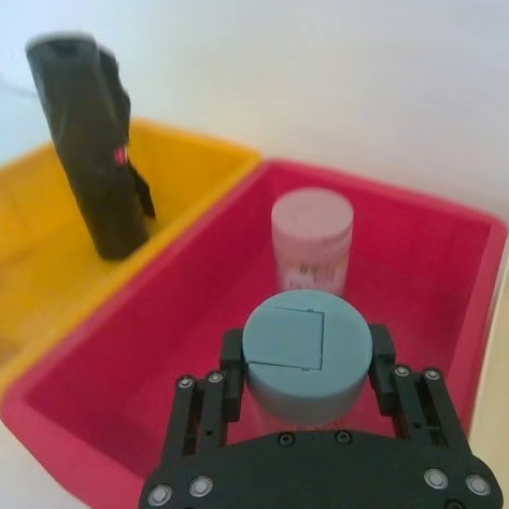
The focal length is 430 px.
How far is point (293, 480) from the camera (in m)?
0.100
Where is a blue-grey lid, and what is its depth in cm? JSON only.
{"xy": [302, 352], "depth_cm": 15.5}
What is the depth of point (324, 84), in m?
0.381
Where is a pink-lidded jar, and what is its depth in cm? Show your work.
Pixel: (310, 241)
Opposite edges: (271, 235), (351, 243)
Span in pixels = √((351 − 271)² + (243 − 235)²) = 80 px
Physical span ≈ 4.9 cm
Distance = focal length × physical span ÷ span in pixels = 430 × 4.9 ÷ 80 = 26.3 cm
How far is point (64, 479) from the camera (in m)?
0.159
